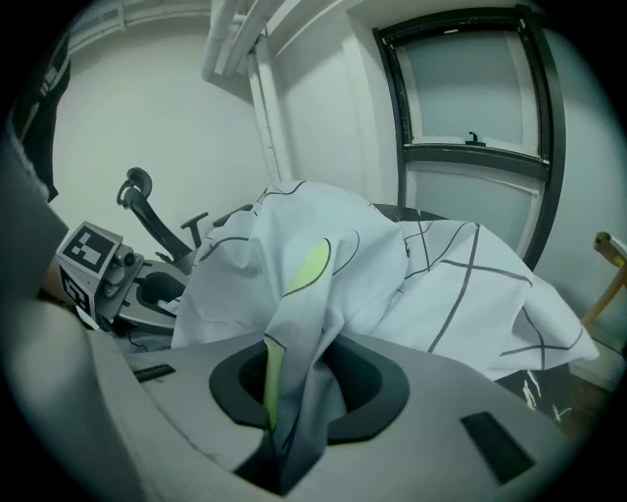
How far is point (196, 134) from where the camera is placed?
2.697 feet

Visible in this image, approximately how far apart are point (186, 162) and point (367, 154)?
1.33 meters

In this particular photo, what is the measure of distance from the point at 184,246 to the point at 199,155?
899 millimetres

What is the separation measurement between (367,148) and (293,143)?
65.2cm

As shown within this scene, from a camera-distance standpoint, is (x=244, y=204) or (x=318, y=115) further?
(x=244, y=204)

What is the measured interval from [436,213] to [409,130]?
0.55 metres

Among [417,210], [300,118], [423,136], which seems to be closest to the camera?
[417,210]

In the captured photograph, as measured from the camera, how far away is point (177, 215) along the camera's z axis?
943mm

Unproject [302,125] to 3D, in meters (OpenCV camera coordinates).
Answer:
(-0.081, -0.895, 0.877)

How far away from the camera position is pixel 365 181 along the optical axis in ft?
2.52

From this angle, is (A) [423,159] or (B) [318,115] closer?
(A) [423,159]

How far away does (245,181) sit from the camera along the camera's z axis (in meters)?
1.21

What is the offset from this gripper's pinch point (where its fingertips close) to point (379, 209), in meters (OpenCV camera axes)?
(0.200, -0.173, 0.295)

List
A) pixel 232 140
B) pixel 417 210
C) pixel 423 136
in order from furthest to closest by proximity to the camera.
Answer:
1. pixel 232 140
2. pixel 423 136
3. pixel 417 210

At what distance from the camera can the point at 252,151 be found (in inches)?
45.30

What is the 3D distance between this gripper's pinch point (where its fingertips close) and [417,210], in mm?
409

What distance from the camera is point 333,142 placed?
2.592ft

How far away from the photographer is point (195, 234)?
0.92 metres

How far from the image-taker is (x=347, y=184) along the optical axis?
0.88 m

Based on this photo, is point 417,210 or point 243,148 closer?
point 417,210

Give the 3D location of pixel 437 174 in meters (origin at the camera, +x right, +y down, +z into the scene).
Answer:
(0.754, -0.464, 0.683)

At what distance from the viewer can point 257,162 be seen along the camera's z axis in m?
1.21

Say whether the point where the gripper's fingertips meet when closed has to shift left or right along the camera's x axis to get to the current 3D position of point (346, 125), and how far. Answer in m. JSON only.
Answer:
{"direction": "right", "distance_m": 0.190}

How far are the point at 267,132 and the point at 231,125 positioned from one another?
0.44m

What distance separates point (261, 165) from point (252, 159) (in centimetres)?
10.0

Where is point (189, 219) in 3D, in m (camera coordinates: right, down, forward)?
(-1.041, -0.262, 1.015)
